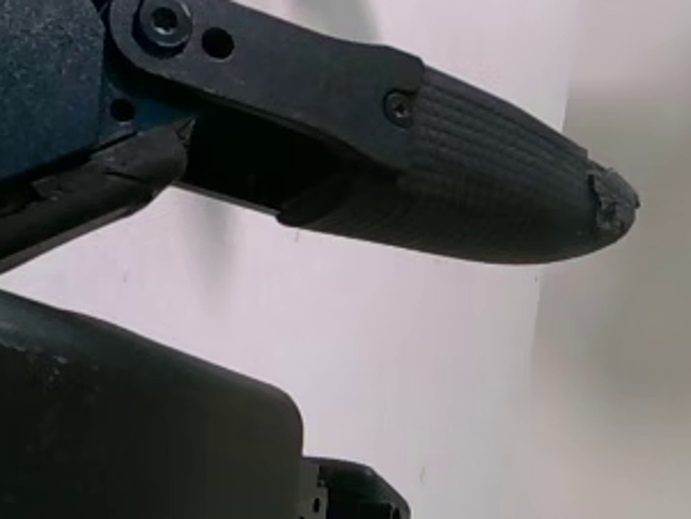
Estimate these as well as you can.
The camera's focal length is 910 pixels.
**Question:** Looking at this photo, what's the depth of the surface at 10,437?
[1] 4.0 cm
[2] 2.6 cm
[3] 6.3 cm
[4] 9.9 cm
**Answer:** [3]

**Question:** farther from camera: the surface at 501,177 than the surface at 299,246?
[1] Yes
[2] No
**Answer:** [2]

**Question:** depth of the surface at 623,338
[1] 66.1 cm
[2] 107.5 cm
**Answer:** [1]

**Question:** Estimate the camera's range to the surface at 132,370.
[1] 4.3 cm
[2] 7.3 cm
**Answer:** [2]

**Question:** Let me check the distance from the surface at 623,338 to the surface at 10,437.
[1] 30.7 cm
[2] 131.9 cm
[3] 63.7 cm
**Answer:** [3]

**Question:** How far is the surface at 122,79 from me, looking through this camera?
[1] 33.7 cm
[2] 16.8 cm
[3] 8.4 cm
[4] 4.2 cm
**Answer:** [3]

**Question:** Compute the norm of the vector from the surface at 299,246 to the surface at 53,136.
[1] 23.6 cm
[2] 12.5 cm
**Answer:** [1]

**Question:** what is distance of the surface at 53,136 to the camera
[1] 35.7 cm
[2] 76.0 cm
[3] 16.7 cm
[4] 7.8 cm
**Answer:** [4]

